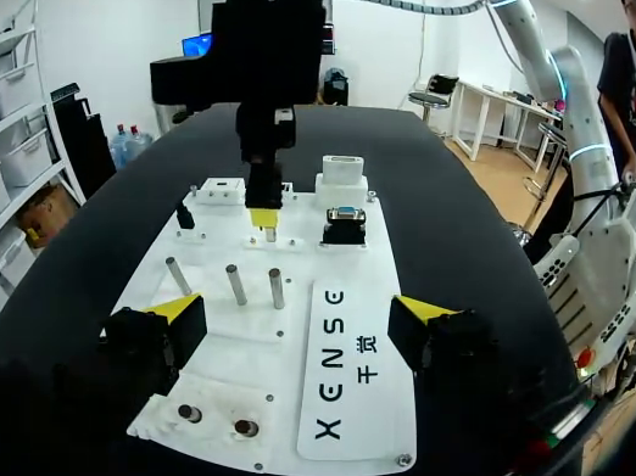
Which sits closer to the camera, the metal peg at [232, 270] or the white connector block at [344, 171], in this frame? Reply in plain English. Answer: The metal peg is closest.
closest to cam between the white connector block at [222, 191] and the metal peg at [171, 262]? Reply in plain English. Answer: The nearer one is the metal peg.
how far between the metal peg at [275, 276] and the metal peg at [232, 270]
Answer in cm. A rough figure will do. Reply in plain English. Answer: Close to 3 cm.
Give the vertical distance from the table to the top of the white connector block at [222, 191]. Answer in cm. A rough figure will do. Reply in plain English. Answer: It reaches 3 cm.
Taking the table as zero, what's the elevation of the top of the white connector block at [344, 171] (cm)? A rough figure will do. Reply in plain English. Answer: It reaches 6 cm.
